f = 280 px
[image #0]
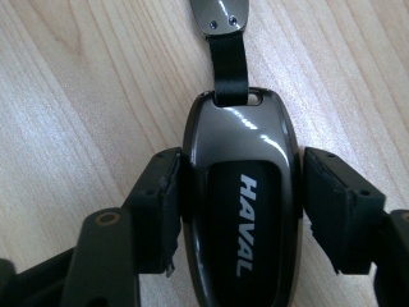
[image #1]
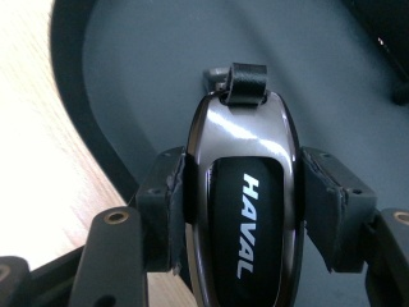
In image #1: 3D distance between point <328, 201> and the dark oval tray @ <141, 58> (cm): 12.1
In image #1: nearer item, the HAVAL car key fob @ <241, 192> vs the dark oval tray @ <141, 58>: HAVAL car key fob
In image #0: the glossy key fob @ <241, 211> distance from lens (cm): 8.3
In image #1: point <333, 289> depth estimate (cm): 14.2
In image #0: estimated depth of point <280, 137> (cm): 8.0
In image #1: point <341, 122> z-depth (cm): 14.5
